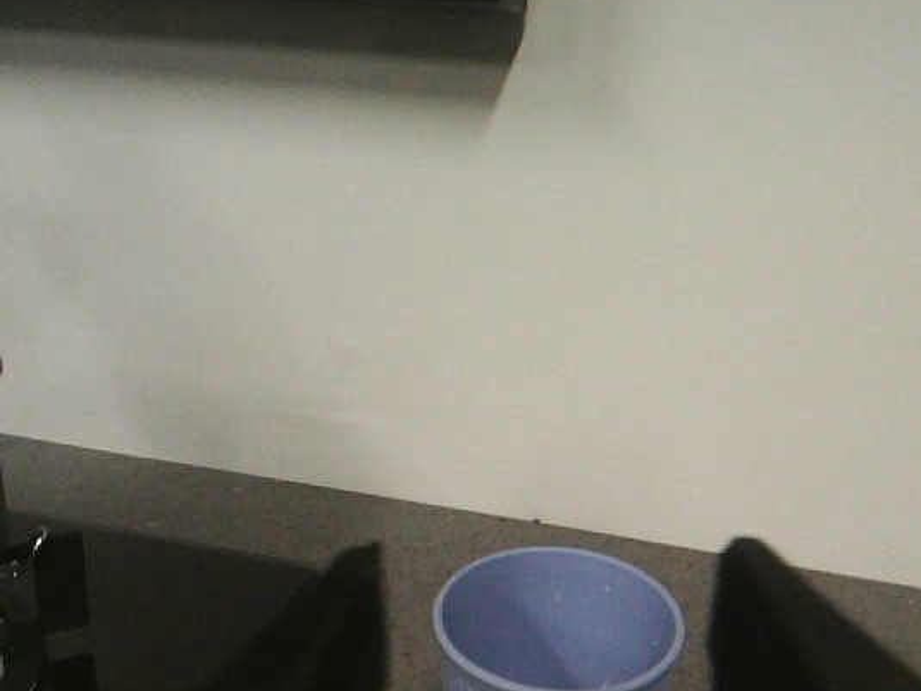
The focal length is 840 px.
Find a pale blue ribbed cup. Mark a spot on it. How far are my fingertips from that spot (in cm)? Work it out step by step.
Where the fingertips would meet: at (562, 602), depth: about 11.7 cm
Pale blue ribbed cup: at (560, 640), depth: about 31.3 cm
Forward = object depth - fingertip depth = 31.3 - 11.7 = 19.6 cm
Right of the fingertips: about 0.0 cm
Down from the fingertips: about 6.7 cm
Distance = sqrt(forward^2 + right^2 + down^2) = sqrt(19.6^2 + 0.0^2 + 6.7^2) = 20.7 cm
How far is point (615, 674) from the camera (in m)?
0.299
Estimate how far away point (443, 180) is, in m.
0.516
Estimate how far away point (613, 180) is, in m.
0.493
